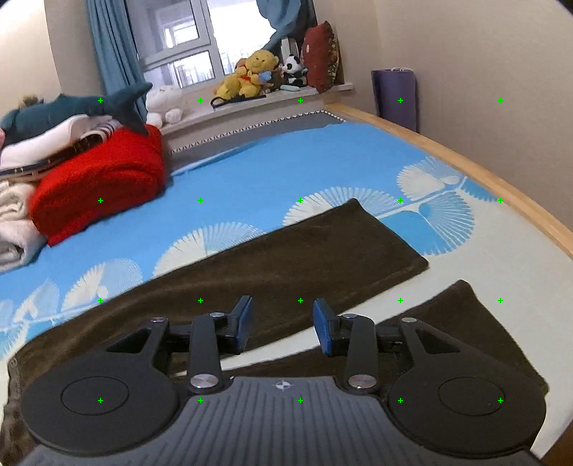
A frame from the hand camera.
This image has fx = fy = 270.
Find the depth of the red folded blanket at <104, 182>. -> 0.694m
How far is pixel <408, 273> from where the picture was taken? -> 0.406m
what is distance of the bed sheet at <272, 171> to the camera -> 0.799m
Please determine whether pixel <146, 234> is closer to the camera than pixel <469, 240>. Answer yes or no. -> no
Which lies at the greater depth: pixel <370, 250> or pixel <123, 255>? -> pixel <123, 255>
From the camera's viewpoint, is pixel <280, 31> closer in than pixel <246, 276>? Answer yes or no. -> no
